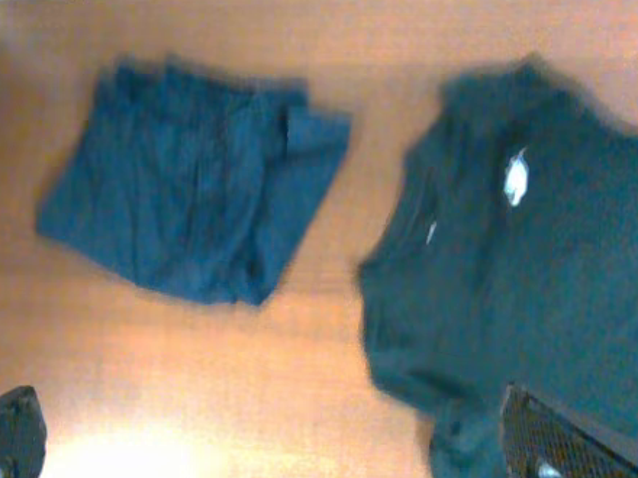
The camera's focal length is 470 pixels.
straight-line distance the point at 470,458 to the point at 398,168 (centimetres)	30
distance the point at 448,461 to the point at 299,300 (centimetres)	21
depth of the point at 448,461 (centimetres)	45
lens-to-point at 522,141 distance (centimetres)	52
